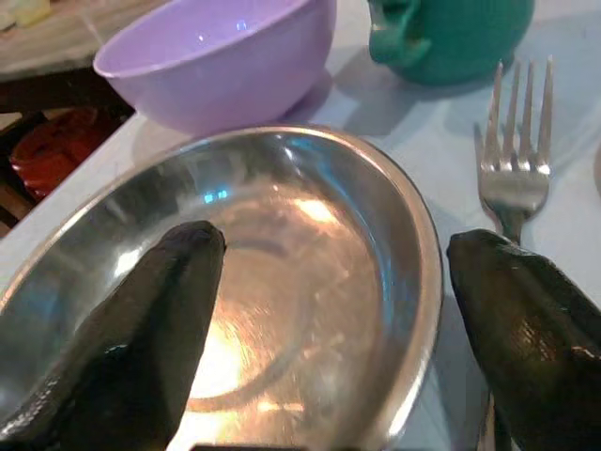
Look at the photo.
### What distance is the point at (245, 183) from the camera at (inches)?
7.0 in

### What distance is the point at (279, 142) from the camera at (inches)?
6.3 in

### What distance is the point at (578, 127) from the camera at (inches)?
5.9 in

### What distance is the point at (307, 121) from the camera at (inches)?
8.6 in

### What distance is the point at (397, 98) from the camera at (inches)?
8.0 in

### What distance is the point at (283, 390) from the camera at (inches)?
4.8 in

